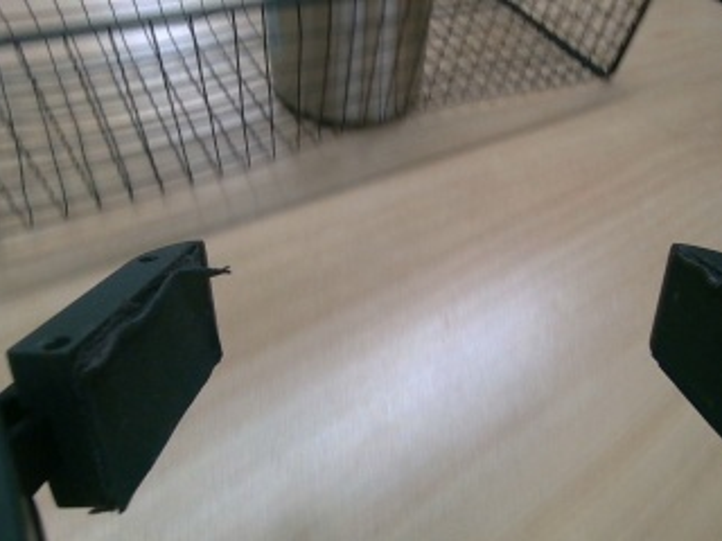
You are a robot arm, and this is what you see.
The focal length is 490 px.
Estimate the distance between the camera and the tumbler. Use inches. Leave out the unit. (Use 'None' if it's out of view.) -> 9.7
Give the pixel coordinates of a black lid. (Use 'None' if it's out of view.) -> None
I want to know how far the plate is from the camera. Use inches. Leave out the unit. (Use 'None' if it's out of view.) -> None
